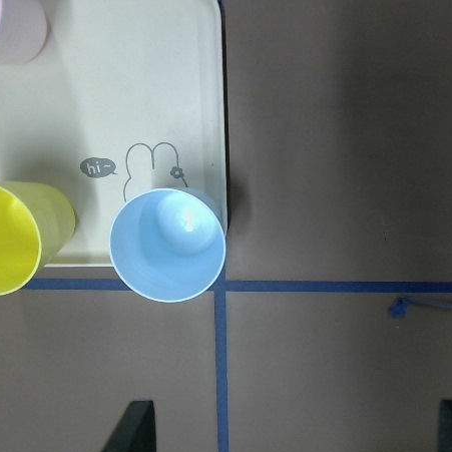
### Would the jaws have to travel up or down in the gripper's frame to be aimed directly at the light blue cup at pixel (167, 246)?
Move up.

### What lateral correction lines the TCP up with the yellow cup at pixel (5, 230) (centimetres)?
21.6 centimetres left or so.

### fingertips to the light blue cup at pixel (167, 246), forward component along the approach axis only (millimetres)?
About 225 millimetres.

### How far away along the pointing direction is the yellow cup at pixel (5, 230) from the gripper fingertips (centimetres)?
20.5 centimetres more.

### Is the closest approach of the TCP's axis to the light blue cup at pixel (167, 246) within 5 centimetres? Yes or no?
no

